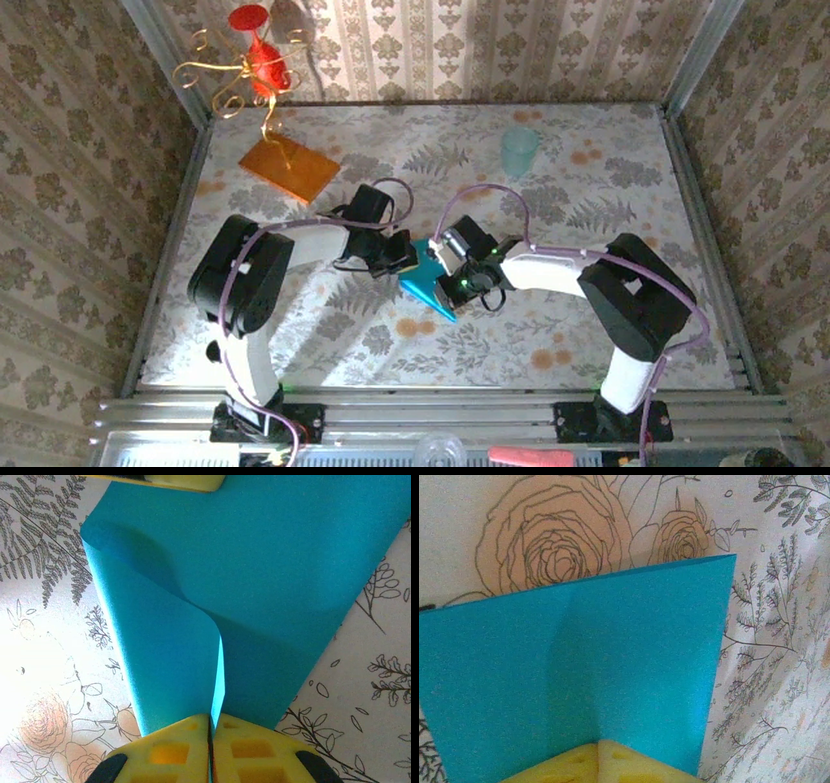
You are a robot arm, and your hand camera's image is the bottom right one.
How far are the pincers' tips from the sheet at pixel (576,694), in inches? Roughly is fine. Approximately 1 in.
